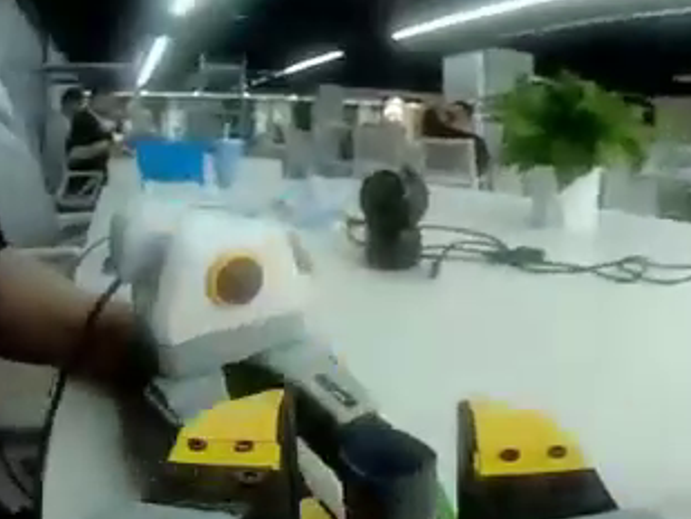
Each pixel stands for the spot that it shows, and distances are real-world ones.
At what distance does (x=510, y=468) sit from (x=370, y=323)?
1.260ft

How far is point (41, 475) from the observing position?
0.207 m

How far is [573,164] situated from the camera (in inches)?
31.69

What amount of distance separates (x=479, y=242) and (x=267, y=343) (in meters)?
0.626

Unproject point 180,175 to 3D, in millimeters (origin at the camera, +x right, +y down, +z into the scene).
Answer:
(-529, -249, 1430)

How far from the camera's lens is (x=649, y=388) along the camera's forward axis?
29.6 centimetres

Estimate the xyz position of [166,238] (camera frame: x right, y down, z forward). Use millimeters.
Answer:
(-76, -7, 191)

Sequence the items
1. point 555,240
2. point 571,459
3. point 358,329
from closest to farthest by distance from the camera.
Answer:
point 571,459 → point 358,329 → point 555,240

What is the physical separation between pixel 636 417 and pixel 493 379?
0.378 ft

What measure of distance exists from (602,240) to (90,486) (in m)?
0.843

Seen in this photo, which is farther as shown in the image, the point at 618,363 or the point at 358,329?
the point at 358,329

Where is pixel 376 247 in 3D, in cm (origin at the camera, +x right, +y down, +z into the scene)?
(4.3, -1.7, 65.0)

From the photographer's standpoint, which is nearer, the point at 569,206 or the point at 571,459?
the point at 571,459

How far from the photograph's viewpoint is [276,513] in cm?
7.1

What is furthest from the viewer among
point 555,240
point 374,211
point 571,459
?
point 555,240

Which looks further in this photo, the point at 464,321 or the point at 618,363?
the point at 464,321

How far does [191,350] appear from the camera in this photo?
0.195 meters

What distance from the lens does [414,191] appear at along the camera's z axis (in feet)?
2.053

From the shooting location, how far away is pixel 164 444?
0.257 meters

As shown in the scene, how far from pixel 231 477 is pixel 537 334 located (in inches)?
15.58

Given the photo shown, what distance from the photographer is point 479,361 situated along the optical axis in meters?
0.378

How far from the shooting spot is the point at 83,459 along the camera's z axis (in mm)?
228

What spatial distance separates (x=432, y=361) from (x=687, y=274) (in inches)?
17.37
